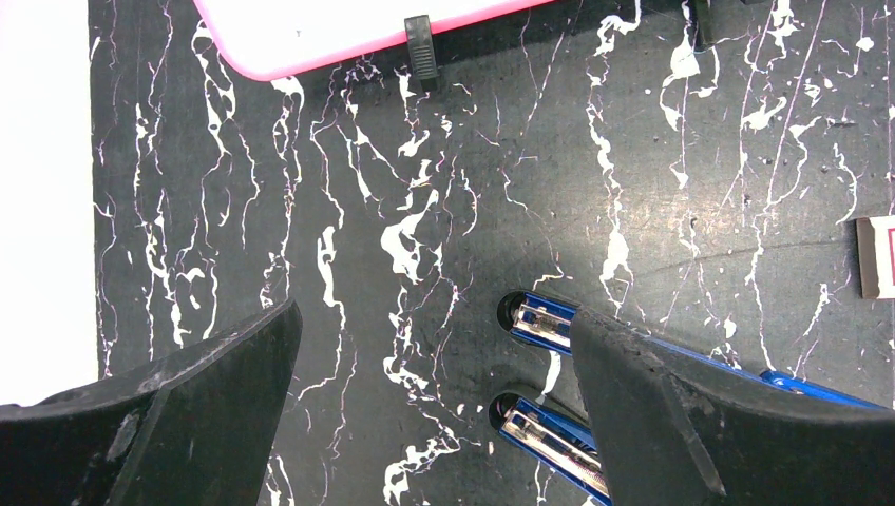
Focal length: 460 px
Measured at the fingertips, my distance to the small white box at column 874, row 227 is 8.5 inches.
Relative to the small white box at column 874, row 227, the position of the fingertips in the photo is lower.
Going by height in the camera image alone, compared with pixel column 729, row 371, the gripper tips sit higher.
